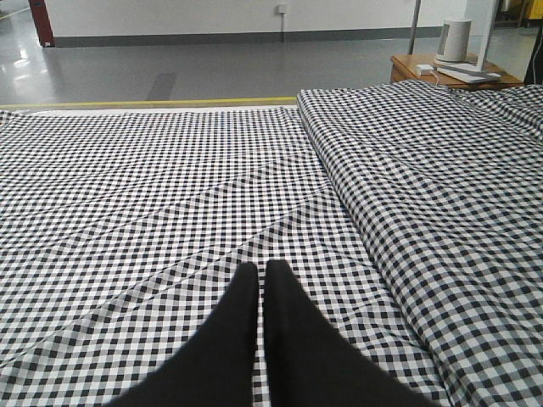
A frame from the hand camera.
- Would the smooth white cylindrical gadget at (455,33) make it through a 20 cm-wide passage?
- Yes
